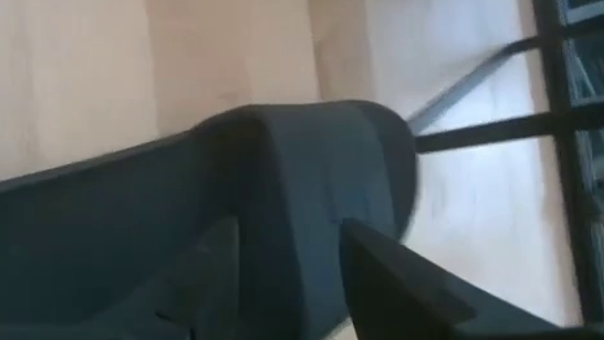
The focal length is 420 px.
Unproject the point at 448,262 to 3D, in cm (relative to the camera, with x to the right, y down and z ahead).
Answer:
(9.4, 6.0, 28.5)

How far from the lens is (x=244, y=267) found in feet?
0.24

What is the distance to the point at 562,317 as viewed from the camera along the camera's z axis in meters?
0.38

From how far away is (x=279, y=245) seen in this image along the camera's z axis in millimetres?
134

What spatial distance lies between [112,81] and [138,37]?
23 millimetres

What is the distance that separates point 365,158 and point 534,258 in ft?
0.88

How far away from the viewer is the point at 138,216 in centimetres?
13.5

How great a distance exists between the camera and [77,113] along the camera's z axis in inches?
5.88

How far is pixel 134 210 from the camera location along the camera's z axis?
135mm

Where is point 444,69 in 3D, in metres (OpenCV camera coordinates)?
(0.098, -0.070, 0.306)

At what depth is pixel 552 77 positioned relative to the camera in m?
0.40

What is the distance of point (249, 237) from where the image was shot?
8.4 centimetres

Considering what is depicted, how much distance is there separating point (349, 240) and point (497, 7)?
0.34 meters

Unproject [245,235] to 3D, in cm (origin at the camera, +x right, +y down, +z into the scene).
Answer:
(-1.2, 1.3, 8.5)

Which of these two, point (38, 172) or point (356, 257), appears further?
point (38, 172)

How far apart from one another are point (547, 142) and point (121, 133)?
0.37 meters

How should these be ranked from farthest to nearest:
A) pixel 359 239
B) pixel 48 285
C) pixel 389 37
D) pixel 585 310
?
pixel 585 310, pixel 389 37, pixel 48 285, pixel 359 239

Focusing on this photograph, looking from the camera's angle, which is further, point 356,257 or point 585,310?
point 585,310

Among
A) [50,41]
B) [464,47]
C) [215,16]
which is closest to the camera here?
[50,41]

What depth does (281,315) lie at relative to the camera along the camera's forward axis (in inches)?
5.38

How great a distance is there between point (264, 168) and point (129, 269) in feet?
0.18

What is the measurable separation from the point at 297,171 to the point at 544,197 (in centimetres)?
32.1

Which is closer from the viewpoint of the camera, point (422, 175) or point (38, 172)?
point (38, 172)
